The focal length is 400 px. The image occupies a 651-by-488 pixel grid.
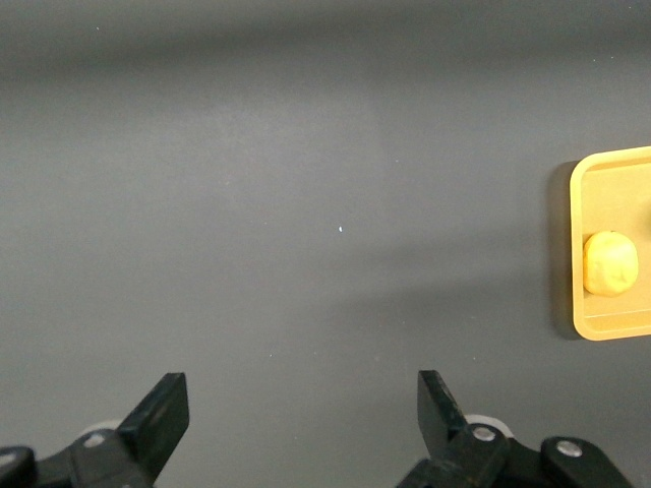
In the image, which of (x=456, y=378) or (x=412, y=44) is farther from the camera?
(x=456, y=378)

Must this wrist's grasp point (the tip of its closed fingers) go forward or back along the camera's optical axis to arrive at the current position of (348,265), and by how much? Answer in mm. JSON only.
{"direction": "forward", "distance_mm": 408}

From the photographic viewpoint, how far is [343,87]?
528mm

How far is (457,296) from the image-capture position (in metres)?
0.58

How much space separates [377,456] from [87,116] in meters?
0.67

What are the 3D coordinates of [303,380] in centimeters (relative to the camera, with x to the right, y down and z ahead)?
(-3.9, 20.4, 60.6)

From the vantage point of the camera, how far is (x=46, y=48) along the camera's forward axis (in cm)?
52.2

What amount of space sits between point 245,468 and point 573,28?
79.7cm

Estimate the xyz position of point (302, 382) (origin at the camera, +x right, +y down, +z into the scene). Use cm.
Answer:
(-4.0, 20.7, 60.6)

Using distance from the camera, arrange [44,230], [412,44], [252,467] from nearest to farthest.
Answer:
[412,44], [44,230], [252,467]

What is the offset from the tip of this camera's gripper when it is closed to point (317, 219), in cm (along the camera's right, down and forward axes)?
(-0.5, -10.4, 39.6)

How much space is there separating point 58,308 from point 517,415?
2.371ft

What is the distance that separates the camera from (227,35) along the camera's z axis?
0.52m

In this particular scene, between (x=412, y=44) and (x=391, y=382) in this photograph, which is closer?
(x=412, y=44)

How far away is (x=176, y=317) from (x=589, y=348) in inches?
24.61

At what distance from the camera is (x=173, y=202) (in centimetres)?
55.8

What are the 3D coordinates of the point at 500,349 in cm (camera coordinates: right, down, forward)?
(26.1, 15.3, 59.3)

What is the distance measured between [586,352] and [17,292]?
2.823 ft

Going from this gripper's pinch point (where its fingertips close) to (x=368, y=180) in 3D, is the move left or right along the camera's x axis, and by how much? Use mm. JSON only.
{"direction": "right", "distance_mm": 66}

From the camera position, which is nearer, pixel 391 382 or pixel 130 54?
pixel 130 54

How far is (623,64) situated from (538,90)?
0.370 ft

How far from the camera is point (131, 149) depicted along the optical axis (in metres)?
0.55

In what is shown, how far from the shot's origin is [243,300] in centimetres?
58.3

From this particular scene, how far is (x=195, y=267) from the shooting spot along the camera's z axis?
57.5 cm

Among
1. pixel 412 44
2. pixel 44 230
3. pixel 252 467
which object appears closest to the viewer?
pixel 412 44

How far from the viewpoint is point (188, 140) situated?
0.54 m

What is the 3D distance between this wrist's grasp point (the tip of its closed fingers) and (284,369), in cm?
45.9
